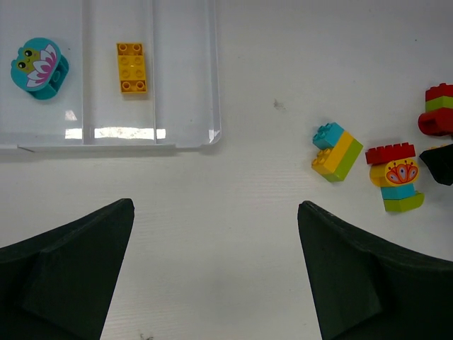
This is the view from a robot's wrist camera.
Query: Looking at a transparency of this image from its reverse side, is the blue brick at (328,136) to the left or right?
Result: Left
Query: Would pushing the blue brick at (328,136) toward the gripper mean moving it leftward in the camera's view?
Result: Yes
